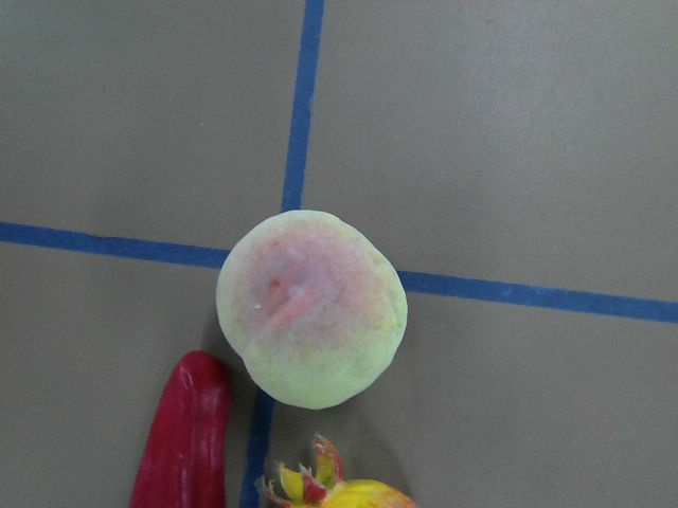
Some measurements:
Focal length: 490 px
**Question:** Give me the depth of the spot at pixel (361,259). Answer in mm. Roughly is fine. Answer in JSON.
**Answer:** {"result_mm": 180}

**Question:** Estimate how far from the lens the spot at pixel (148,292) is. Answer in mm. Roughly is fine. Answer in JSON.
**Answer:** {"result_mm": 245}

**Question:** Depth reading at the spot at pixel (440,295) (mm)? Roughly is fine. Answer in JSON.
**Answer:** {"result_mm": 238}

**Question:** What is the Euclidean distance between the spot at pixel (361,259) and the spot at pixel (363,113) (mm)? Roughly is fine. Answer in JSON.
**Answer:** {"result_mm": 101}

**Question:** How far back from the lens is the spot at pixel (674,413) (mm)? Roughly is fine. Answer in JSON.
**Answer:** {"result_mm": 228}

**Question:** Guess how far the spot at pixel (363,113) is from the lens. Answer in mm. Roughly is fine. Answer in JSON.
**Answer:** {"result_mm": 250}

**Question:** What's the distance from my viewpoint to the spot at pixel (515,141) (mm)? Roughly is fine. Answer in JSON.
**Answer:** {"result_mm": 245}

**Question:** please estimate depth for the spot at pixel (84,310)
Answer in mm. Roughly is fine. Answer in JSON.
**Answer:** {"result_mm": 246}

